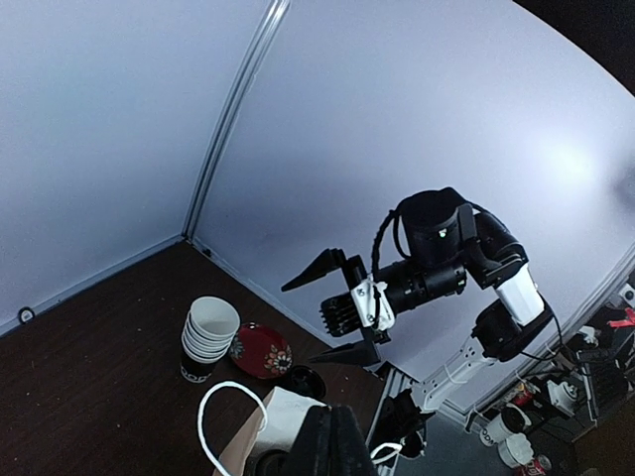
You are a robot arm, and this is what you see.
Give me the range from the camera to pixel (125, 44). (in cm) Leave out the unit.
41.5
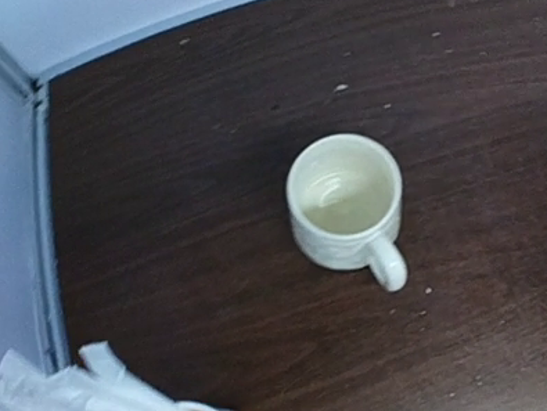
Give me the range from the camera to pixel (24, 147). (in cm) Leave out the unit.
59.0
